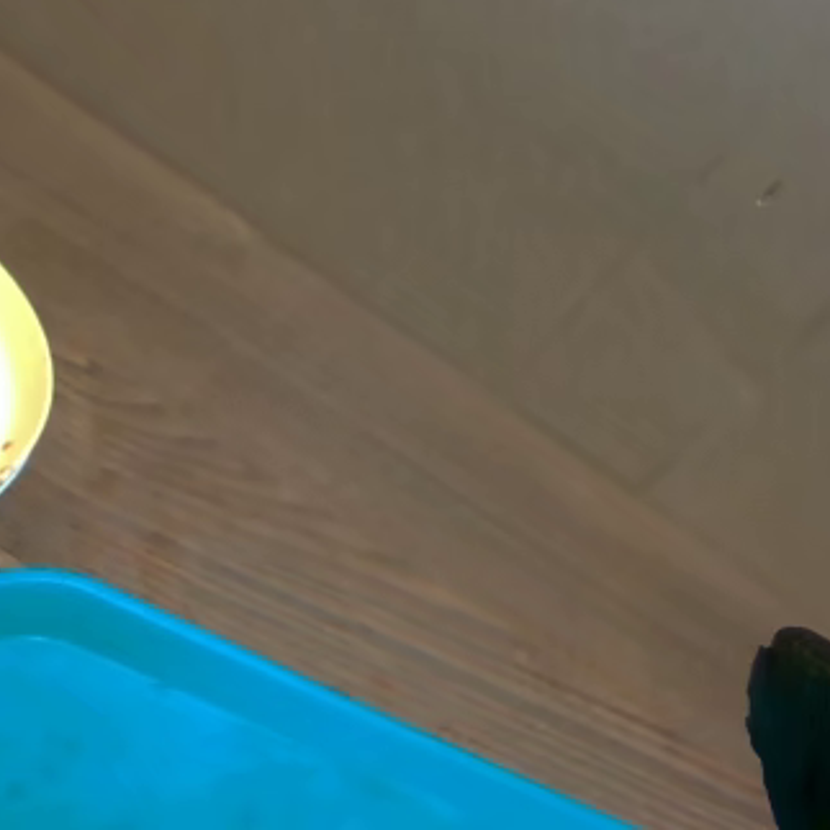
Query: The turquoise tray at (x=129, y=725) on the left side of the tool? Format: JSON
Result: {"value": true}
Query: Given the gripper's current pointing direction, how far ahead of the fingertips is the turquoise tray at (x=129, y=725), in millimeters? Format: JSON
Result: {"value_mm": 112}
